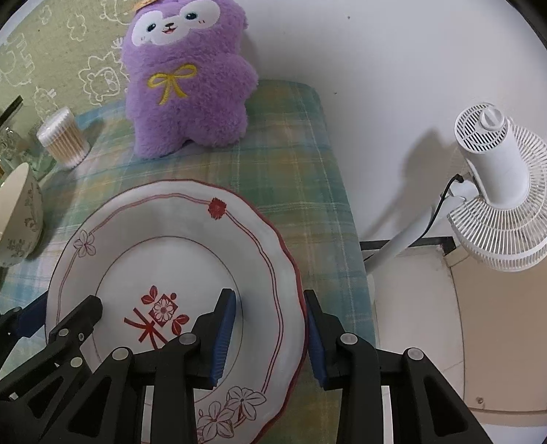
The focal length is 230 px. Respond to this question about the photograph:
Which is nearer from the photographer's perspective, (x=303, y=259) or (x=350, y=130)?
(x=303, y=259)

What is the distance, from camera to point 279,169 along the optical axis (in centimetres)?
19.3

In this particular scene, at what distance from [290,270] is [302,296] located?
1.3 centimetres

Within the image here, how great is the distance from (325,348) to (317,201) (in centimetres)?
12.3

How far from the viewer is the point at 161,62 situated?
0.464 ft

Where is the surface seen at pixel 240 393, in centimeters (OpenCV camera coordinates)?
(-1.6, 8.8, 9.0)

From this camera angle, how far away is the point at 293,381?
0.080 meters

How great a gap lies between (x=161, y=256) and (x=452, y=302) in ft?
4.027

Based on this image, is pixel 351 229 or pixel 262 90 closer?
pixel 351 229

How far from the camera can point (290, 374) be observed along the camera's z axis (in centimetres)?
8.2

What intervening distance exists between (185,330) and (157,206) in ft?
0.243

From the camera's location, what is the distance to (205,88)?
6.34 inches

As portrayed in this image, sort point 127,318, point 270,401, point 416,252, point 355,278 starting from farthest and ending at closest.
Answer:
point 416,252 > point 355,278 > point 127,318 > point 270,401

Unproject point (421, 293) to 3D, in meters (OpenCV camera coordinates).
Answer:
(0.681, 0.314, 0.836)

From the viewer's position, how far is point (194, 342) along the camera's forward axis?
0.233ft

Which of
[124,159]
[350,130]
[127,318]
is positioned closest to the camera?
[127,318]

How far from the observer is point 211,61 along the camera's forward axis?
154 millimetres

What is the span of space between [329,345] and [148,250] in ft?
0.380

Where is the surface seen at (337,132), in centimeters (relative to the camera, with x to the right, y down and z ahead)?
(11.9, -16.6, 38.6)

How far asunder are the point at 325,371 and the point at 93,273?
5.91 inches

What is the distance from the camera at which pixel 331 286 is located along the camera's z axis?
144 mm

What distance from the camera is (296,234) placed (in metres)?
0.163

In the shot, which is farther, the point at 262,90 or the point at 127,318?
the point at 262,90
